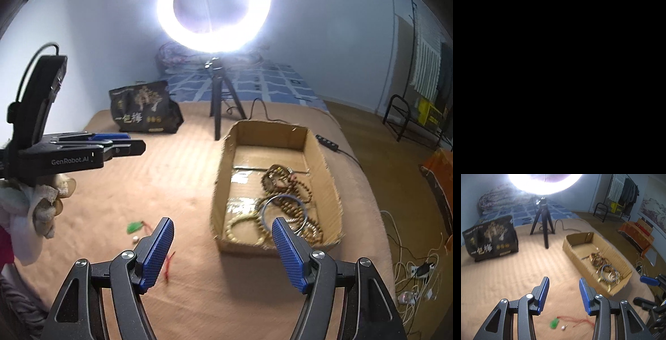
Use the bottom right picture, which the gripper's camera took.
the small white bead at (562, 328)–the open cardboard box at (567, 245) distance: 10 inches
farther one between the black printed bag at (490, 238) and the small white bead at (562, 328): the black printed bag
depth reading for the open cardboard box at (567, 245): 12 inches
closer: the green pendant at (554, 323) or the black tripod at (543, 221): the green pendant
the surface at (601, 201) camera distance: 71 inches
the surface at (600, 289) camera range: 8 inches
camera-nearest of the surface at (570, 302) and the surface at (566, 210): the surface at (570, 302)
